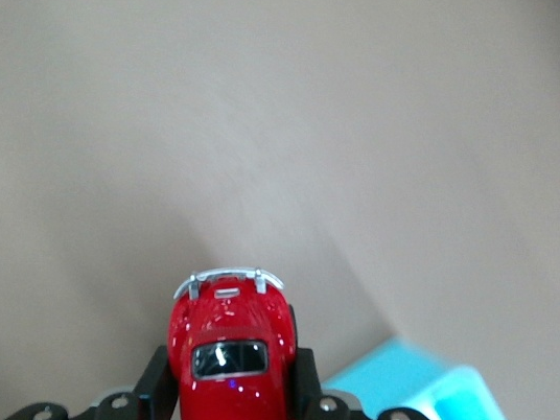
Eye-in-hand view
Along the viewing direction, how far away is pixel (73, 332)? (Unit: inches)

12.5 in.

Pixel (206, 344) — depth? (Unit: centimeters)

12.1 cm.

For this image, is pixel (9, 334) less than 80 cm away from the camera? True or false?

True.

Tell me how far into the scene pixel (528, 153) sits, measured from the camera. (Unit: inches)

14.7 in.

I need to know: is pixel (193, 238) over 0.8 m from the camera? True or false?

False.

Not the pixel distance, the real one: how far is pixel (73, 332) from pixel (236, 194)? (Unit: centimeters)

17.4 cm.

